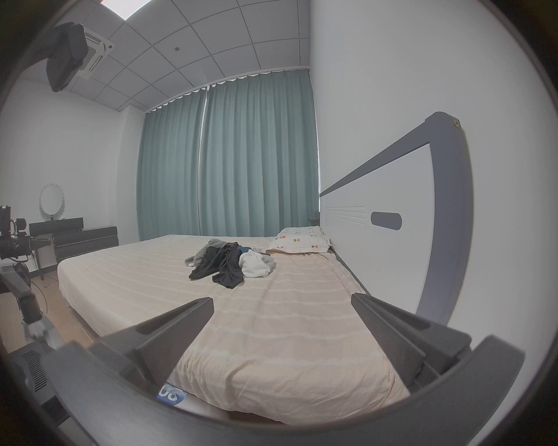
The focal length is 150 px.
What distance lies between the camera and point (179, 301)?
1.401 feet

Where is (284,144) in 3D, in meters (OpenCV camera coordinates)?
(0.085, -1.046, 1.846)

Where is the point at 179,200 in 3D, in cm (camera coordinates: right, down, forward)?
(-157.2, -35.9, 210.9)

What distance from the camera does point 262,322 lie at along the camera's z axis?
1.177ft

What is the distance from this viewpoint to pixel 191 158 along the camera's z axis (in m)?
2.016

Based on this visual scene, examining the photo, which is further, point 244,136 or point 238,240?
point 244,136

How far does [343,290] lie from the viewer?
1.648 feet

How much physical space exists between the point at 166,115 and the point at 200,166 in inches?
59.85

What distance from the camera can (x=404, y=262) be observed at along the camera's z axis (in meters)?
0.259

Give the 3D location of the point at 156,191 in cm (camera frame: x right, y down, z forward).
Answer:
(-214.4, -56.0, 216.1)

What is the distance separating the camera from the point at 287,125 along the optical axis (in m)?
1.810

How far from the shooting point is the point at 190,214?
2094 millimetres

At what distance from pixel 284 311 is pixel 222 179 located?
198.3cm

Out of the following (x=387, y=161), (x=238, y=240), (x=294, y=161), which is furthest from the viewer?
(x=294, y=161)

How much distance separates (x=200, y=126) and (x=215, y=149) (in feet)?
1.791

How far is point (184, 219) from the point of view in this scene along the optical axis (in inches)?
83.60

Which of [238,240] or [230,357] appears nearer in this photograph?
[230,357]

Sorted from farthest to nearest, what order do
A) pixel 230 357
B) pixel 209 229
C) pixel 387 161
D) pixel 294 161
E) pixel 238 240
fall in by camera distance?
1. pixel 209 229
2. pixel 294 161
3. pixel 238 240
4. pixel 387 161
5. pixel 230 357

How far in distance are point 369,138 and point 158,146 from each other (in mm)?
3195

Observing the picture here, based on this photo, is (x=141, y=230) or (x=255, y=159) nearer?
(x=255, y=159)

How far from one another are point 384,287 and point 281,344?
0.297 meters

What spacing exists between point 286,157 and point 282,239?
4.185ft

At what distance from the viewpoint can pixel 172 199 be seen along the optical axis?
2125 millimetres
